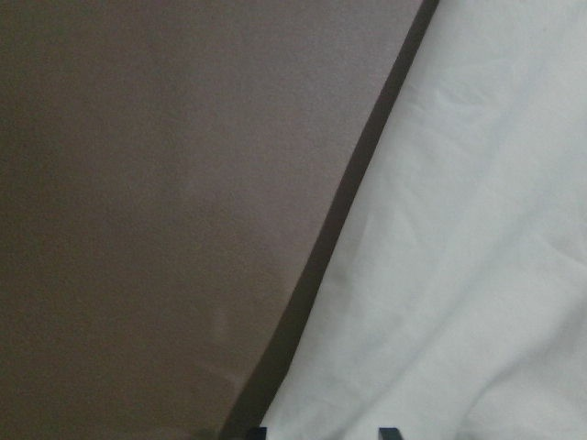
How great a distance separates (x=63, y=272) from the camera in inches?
5.45

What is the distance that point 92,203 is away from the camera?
14.2cm

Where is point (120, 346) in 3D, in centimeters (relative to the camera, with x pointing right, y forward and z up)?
(-6.0, 14.7, -4.3)

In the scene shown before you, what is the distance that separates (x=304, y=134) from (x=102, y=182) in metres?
0.08

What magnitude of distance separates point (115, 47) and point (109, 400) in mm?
120

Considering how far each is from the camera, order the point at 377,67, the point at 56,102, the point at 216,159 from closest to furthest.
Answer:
the point at 56,102 → the point at 216,159 → the point at 377,67

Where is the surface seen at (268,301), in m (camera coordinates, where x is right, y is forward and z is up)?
(-0.010, 0.171, -0.031)

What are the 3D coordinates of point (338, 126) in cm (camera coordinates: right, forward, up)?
(1.9, 18.3, 4.2)

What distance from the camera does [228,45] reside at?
0.16 m

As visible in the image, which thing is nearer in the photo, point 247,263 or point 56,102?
point 56,102

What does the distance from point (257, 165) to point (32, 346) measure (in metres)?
0.10

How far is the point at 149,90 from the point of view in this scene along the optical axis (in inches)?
5.90

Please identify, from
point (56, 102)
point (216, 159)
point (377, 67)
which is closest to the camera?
point (56, 102)

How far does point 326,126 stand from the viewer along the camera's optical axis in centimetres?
18.1

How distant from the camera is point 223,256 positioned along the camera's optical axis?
0.533 feet

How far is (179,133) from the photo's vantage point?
0.15 metres

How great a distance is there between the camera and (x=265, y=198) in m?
0.17

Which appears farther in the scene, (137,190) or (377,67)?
(377,67)

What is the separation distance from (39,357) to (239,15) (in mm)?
140

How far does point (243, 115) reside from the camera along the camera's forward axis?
165 mm

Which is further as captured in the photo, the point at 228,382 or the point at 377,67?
the point at 377,67

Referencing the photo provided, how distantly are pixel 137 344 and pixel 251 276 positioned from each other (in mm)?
48

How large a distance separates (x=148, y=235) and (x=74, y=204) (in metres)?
0.03
